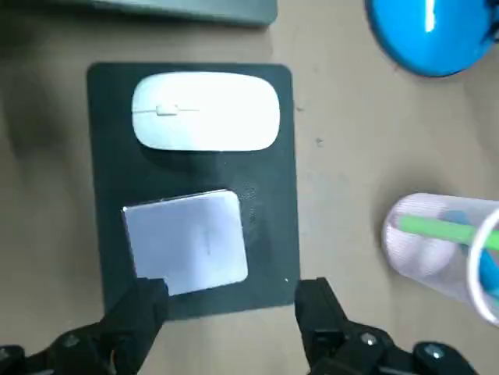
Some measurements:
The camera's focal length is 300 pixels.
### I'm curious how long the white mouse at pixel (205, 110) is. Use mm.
112 millimeters

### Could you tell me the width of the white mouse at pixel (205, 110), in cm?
5.8 centimeters

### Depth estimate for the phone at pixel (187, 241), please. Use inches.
9.3 inches

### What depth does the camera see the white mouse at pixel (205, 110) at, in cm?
22.5 centimeters

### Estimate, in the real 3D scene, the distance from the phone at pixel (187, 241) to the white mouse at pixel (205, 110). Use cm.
10.1 centimeters

